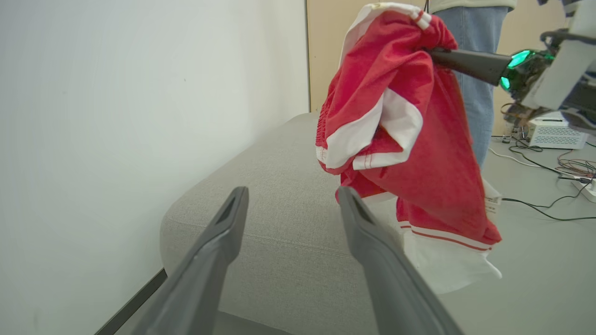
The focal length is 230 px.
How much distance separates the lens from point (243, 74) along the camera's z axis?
1.07 m

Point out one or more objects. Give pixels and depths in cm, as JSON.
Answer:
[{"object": "red-and-white garment", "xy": [409, 140], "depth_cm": 21.5}]

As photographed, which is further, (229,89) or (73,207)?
(229,89)

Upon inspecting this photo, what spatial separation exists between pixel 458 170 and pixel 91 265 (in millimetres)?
835

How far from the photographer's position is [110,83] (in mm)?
571

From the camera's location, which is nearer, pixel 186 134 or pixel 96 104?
pixel 96 104

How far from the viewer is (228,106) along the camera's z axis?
99.8 cm

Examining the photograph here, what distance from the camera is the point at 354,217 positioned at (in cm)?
8.7

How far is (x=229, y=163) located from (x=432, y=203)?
0.64m

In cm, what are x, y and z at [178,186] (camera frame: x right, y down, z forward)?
(-43.2, 3.6, 81.5)

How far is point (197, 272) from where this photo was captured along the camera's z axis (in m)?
0.07

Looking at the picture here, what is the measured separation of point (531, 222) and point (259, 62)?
1459 millimetres

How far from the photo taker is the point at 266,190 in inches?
21.50

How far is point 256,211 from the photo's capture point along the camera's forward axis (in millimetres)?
490

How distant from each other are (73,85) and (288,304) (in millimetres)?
691

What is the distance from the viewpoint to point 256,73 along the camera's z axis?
1166 mm

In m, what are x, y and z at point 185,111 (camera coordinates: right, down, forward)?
(-0.398, -0.231, 0.797)

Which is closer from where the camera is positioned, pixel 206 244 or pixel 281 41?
pixel 206 244
